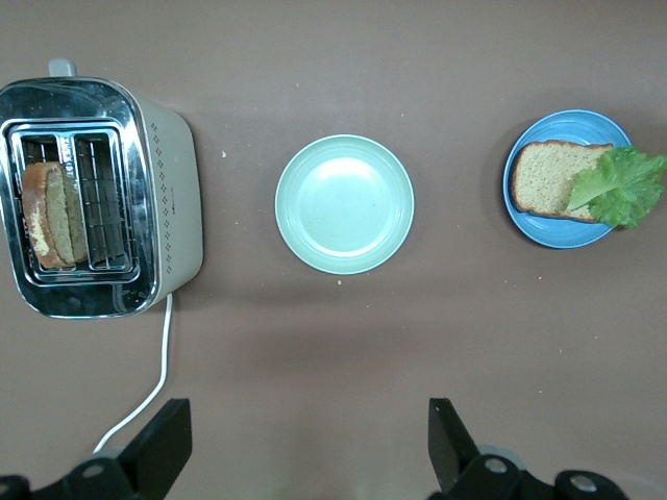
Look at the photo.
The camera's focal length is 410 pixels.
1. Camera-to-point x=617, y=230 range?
~61.9 cm
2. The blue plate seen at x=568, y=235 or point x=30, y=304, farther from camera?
the blue plate seen at x=568, y=235
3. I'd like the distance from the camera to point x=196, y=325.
~62.2 cm
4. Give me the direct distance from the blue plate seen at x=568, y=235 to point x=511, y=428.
~33.0 cm
